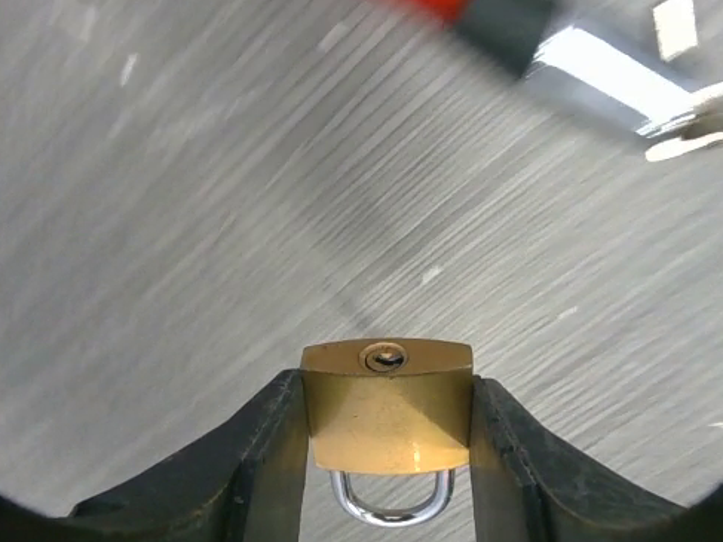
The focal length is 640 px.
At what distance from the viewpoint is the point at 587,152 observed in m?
0.18

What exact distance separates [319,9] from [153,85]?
0.05 m

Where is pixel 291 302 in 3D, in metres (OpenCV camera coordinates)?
(-0.022, 0.010, 0.202)

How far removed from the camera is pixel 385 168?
7.31 inches

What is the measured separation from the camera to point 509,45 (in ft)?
0.50

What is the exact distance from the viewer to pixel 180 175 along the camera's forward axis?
18.9 centimetres

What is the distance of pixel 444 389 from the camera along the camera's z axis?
130 mm

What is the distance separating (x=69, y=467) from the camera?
230 millimetres

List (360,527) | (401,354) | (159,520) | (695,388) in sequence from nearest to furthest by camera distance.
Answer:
(159,520), (401,354), (695,388), (360,527)

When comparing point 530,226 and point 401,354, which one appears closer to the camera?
point 401,354

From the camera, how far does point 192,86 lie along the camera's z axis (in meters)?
0.18

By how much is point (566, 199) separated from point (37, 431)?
192mm

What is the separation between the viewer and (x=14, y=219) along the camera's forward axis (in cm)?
19.6

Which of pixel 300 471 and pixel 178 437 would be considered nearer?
pixel 300 471

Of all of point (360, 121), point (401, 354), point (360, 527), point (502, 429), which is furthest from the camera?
point (360, 527)

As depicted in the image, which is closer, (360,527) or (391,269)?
(391,269)

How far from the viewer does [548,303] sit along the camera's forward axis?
0.20m

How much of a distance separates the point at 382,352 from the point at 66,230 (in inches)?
4.46

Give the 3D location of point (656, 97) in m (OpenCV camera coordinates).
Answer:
(0.072, -0.042, 0.155)

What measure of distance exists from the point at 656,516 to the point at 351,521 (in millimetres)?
184

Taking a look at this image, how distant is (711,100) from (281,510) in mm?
157

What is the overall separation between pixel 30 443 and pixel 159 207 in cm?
10.3

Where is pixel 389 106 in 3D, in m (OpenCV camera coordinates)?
(0.008, -0.045, 0.179)
